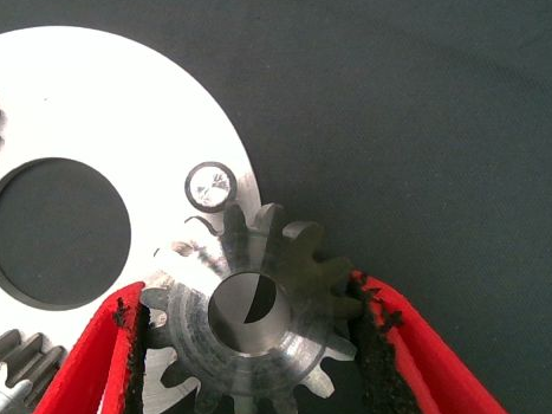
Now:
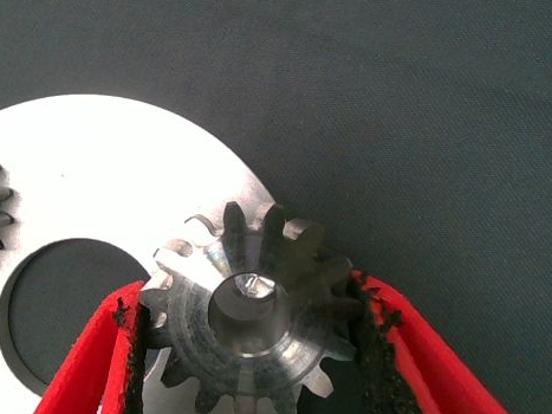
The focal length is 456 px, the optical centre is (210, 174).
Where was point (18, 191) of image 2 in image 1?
[4, 111]
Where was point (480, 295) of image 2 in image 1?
[421, 233]
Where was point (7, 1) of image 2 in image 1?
out of view
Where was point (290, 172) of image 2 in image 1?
[255, 110]
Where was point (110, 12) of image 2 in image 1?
out of view
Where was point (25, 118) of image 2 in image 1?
[15, 45]
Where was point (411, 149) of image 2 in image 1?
[368, 97]
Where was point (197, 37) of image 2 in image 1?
out of view
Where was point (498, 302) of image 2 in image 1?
[437, 240]
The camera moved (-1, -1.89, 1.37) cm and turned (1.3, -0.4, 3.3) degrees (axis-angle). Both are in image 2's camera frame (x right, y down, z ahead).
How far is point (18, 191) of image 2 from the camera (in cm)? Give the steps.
Match in image 1: (4, 111)
Lens distortion: small
Corrected for the turn = (4, 111) rotated by (-1.3, 0.4, -3.3) degrees = (5, 133)
Shift in y = 133 − 191 = -58 px
Pixels from centre = 133 − 174 = -41 px
Depth = (focal length × move down − pixels from centre × move ahead) ÷ shift = (456 × (-1.89) − (-41) × 1.37) ÷ (-58) = (-861.84 − (-56.17)) ÷ (-58) = -805.67 ÷ (-58) = 13.9 cm
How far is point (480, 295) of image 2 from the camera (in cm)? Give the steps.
Match in image 1: (421, 233)
Lens distortion: small
Corrected for the turn = (421, 233) rotated by (-1.3, 0.4, -3.3) degrees = (429, 231)
Shift in y = 231 − 295 = -64 px
Pixels from centre = 231 − 174 = 57 px
Depth = (focal length × move down − pixels from centre × move ahead) ÷ shift = (456 × (-1.89) − 57 × 1.37) ÷ (-64) = (-861.84 − 78.09) ÷ (-64) = -939.93 ÷ (-64) = 14.7 cm
